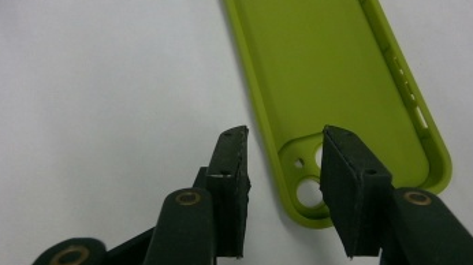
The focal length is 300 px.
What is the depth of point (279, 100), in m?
0.146
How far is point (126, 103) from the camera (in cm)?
14.3
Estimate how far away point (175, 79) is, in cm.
14.7
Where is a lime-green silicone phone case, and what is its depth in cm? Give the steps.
Pixel: (328, 74)
Endpoints: (253, 103), (403, 57)
Span in pixels = √((403 - 253)² + (103 - 57)²) = 157 px
Physical span ≈ 7.9 cm
Distance = focal length × physical span / span in pixels = 300 × 7.9 / 157 = 15.1 cm
